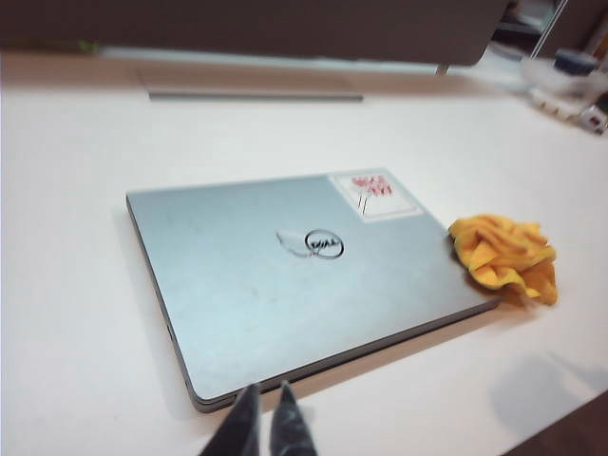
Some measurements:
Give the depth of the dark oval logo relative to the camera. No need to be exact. That's 43 cm.
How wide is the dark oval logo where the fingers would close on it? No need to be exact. 4 cm or so.
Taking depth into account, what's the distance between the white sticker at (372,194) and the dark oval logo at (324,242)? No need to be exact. It comes to 12 cm.
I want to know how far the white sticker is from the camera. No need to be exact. Approximately 51 cm.
